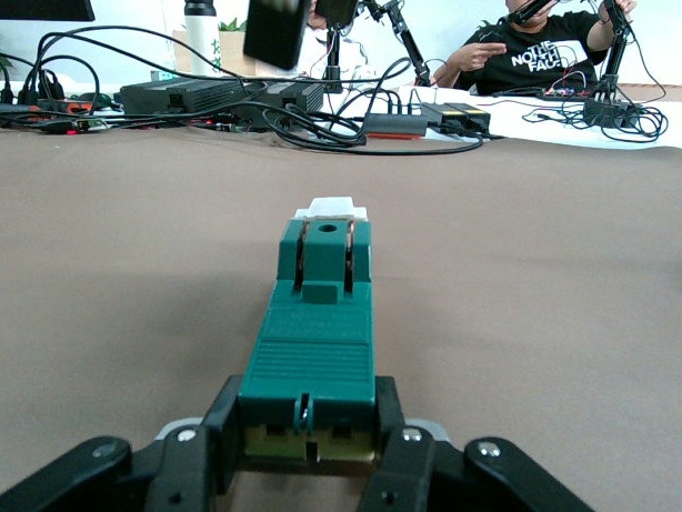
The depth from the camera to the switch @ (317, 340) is 0.157m.
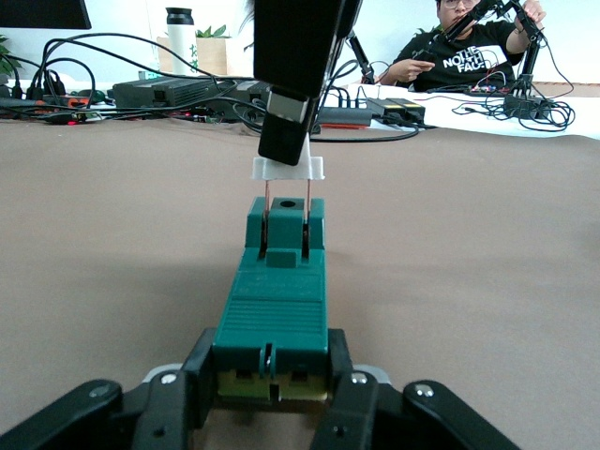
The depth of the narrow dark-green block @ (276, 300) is 0.155m.
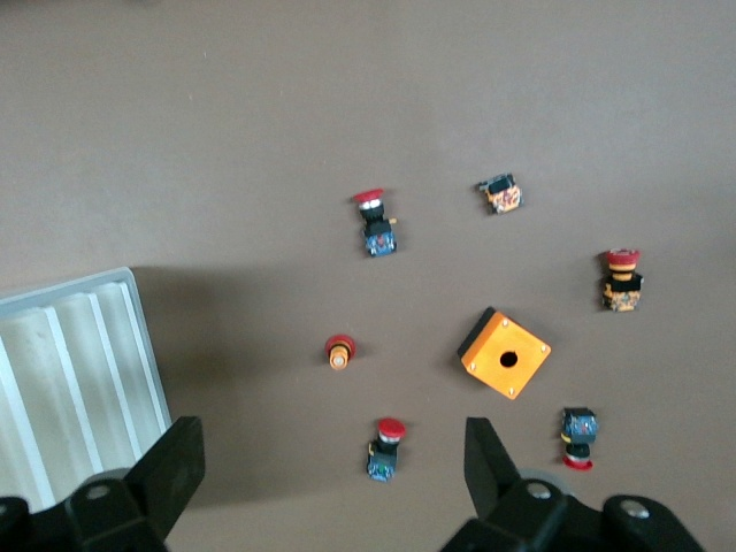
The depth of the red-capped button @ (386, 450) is 0.593m.
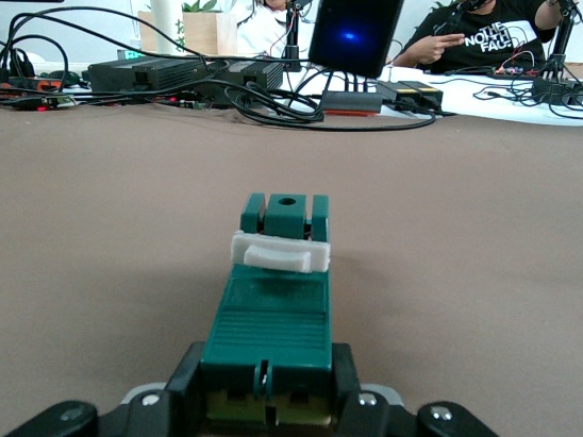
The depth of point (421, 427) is 0.105m.
